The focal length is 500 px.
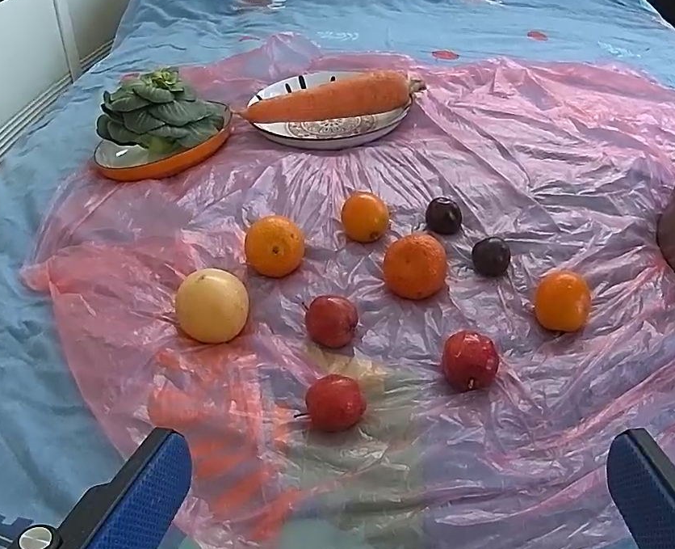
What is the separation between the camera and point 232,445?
10.18 inches

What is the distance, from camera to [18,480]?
0.827 ft

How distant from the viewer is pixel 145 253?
1.242 ft

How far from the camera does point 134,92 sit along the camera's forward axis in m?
0.480

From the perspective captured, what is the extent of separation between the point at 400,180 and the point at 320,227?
0.089 m

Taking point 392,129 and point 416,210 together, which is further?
point 392,129

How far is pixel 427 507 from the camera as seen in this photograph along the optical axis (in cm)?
22.5

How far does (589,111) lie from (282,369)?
47.1cm

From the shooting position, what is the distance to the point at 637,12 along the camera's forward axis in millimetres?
1062

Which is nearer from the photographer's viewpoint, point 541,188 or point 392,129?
point 541,188

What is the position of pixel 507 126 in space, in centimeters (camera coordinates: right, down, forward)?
(17.8, -16.0, 49.1)

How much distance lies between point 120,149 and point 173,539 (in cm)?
44.5

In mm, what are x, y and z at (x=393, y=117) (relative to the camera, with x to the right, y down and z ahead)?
(60, -175, 533)

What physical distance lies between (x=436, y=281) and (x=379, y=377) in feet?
0.268

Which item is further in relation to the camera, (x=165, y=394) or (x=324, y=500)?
(x=165, y=394)

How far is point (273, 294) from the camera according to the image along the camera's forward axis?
1.142ft

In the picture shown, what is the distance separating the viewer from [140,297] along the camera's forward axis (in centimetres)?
34.3
